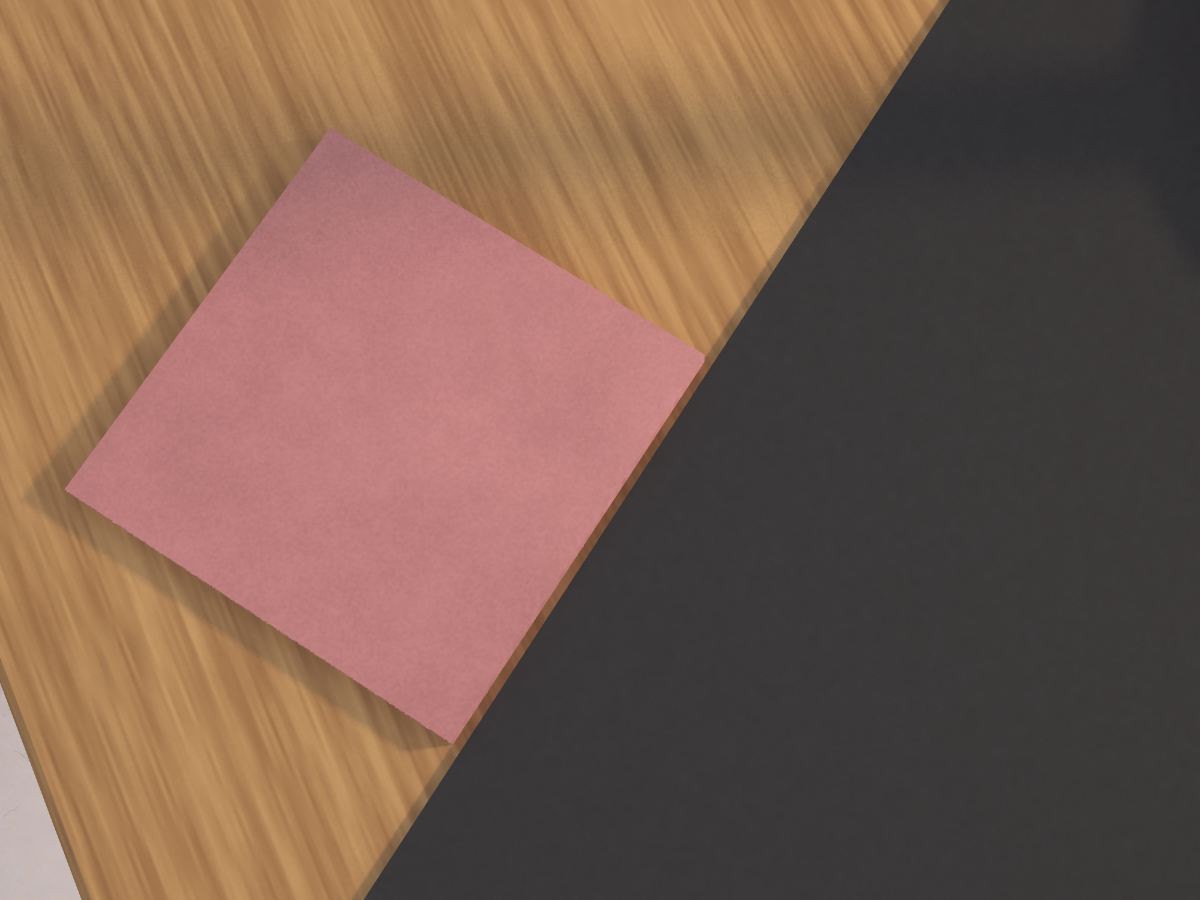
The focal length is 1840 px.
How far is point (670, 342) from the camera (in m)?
0.32
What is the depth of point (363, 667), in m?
0.31
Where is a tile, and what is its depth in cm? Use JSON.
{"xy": [388, 432], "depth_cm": 31.9}
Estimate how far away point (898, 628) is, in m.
0.31
